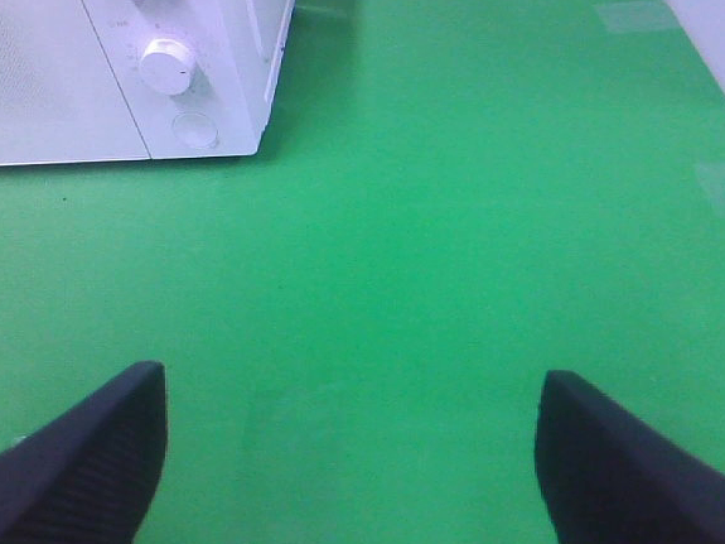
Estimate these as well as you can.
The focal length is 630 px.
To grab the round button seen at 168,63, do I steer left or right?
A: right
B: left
B
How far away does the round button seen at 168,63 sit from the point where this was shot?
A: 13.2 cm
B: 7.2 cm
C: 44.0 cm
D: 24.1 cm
C
